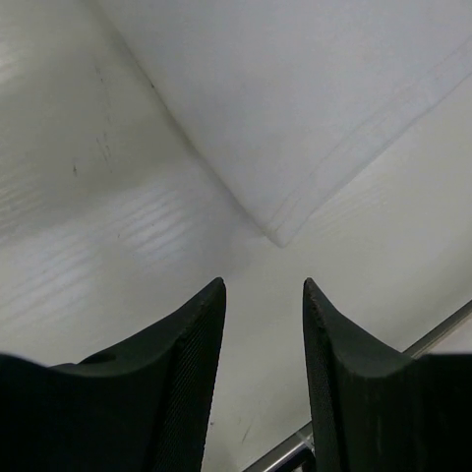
(1) How should I move, left or right, to get my gripper in line with the metal edge rail?
Solution: right
(2) How far away from the fingertips is the white fabric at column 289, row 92 in centimetres? Just the number.
Solution: 10.6
(3) Give the depth of the metal edge rail relative to the camera. Answer in centimetres. Just the number.
Solution: 33.1
